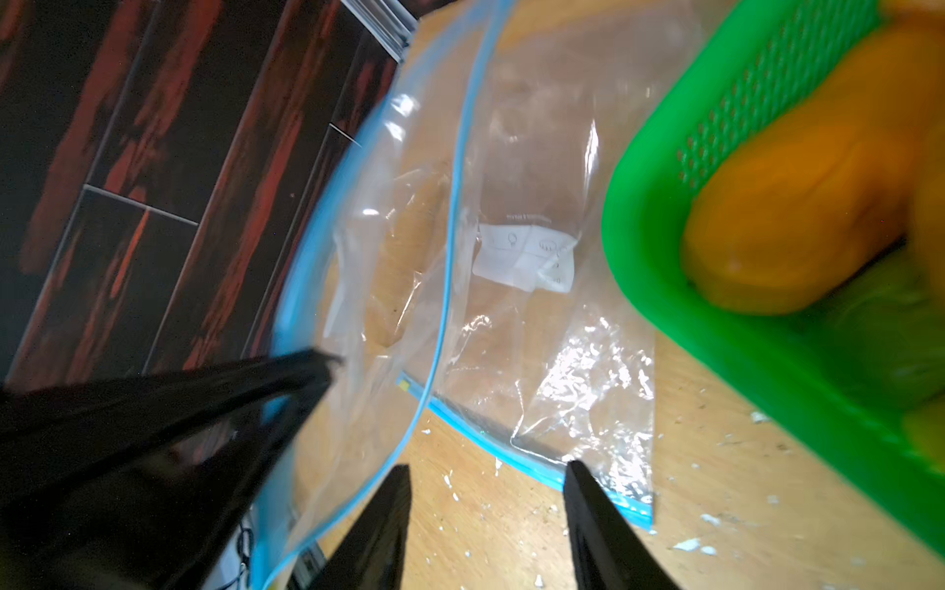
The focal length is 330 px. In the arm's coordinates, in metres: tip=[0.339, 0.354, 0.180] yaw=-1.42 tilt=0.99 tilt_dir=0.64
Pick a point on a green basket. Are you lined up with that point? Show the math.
Green basket: at (779, 44)
Where the gripper would land, going straight down: (627, 453)
Gap right in the picture ~ 0.114 m
Gap up in the picture ~ 0.174 m
Picture right, in the arm's axes = (cos(yaw), sin(yaw)) = (cos(-1.42), sin(-1.42)) = (0.150, -0.989)
Picture up, in the arm's axes = (-sin(yaw), cos(yaw)) = (0.989, 0.150)
Move = gap right * picture right + gap up * picture up = 0.114 * (0.150, -0.989) + 0.174 * (0.989, 0.150) = (0.189, -0.087) m
Target = tip + move = (0.339, 0.354) + (0.189, -0.087) = (0.528, 0.267) m
Length of the move = sqrt(0.189**2 + (-0.087)**2) = 0.208 m
Lined up (within 0.02 m)? 0.208 >= 0.02, so no
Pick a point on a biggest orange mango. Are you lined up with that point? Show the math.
Biggest orange mango: at (802, 205)
Where the gripper would land, going straight down: (627, 453)
Gap right in the picture ~ 0.104 m
Gap up in the picture ~ 0.099 m
Picture right, in the arm's axes = (cos(yaw), sin(yaw)) = (cos(-1.42), sin(-1.42)) = (0.150, -0.989)
Picture up, in the arm's axes = (-sin(yaw), cos(yaw)) = (0.989, 0.150)
Move = gap right * picture right + gap up * picture up = 0.104 * (0.150, -0.989) + 0.099 * (0.989, 0.150) = (0.114, -0.088) m
Target = tip + move = (0.339, 0.354) + (0.114, -0.088) = (0.453, 0.266) m
Length of the move = sqrt(0.114**2 + (-0.088)**2) = 0.144 m
Lined up (within 0.02 m)? 0.144 >= 0.02, so no
